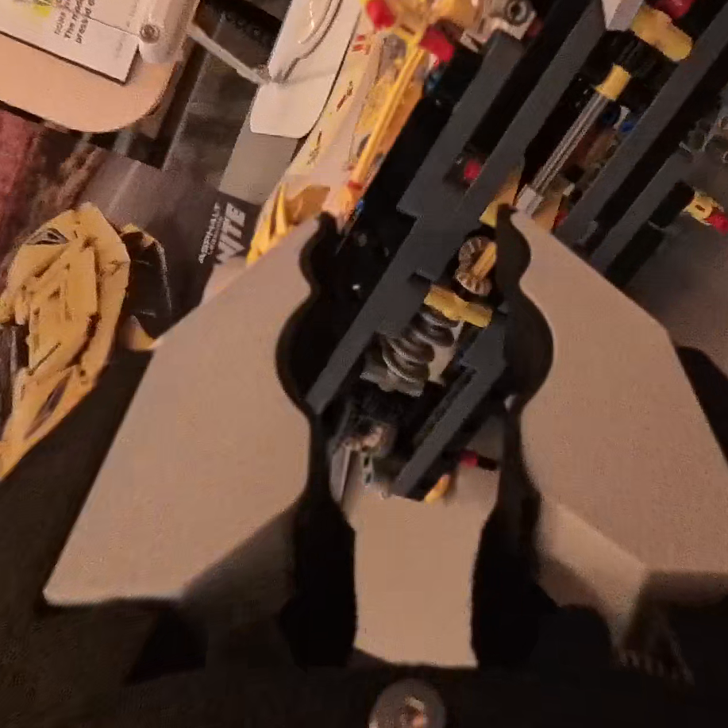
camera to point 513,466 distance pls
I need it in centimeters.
7.7 cm
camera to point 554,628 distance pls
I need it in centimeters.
6.3 cm
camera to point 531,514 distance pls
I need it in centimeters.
7.3 cm
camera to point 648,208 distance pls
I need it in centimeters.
17.7 cm
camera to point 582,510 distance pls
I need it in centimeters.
7.1 cm
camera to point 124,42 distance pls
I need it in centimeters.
41.3 cm
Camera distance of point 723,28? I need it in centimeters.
14.5 cm
